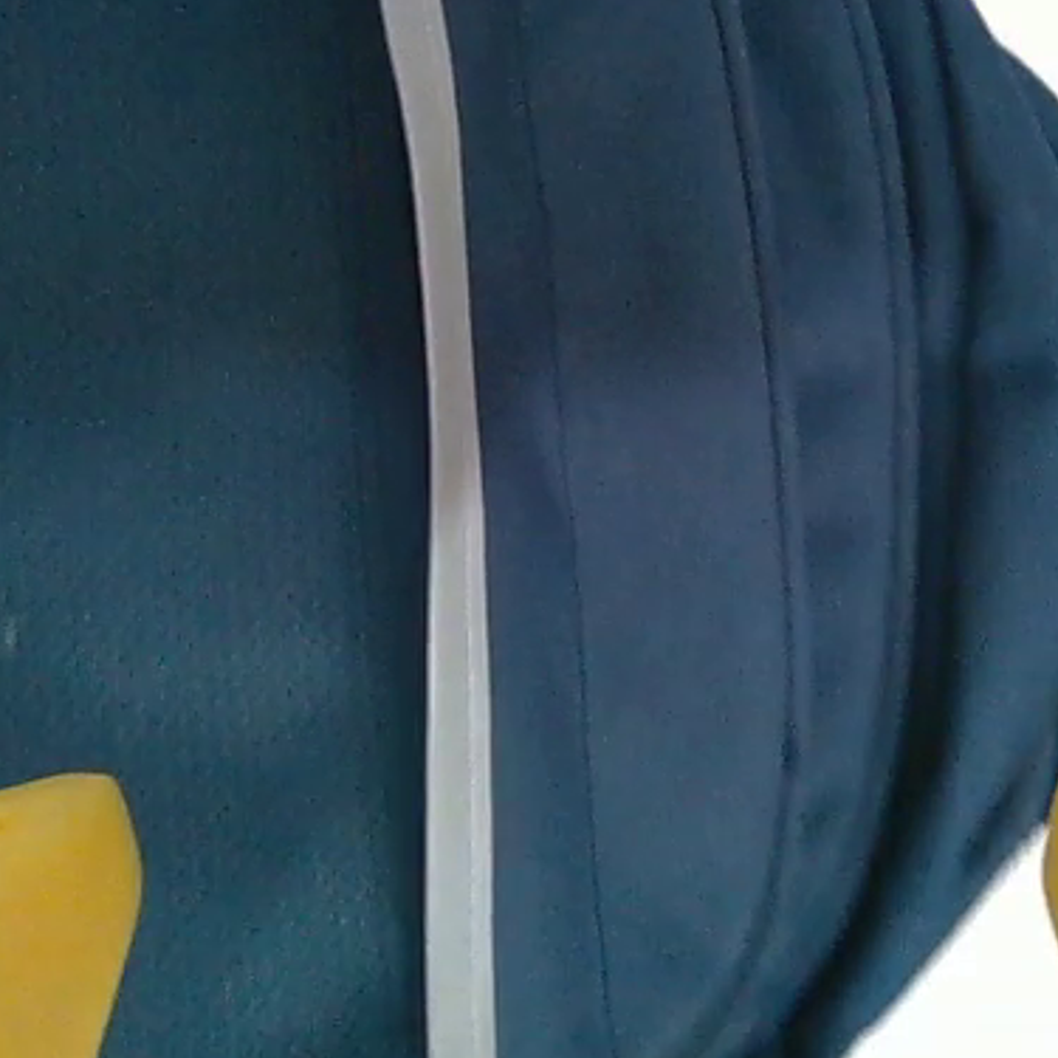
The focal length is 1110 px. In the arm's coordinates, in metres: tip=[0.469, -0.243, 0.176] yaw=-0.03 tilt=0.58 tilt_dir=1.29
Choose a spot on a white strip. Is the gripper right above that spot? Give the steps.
White strip: pixel (461, 749)
Spot straight below the gripper: (521, 720)
Error right in the image ~ -0.008 m
Error up in the image ~ -0.003 m
Image right, in the arm's axes = (cos(yaw), sin(yaw)) = (cos(-0.03), sin(-0.03)) = (1.000, -0.030)
Image up, in the arm's axes = (-sin(yaw), cos(yaw)) = (0.030, 1.000)
Move = error right * image right + error up * image up = -0.008 * (1.000, -0.030) + (-0.003) * (0.030, 1.000) = (-0.008, -0.003) m
Goal = tip + move = (0.469, -0.243) + (-0.008, -0.003) = (0.461, -0.246) m
Length of the move = sqrt((-0.008)**2 + (-0.003)**2) = 0.009 m
Lined up (within 0.02 m)? 0.009 < 0.02, so yes
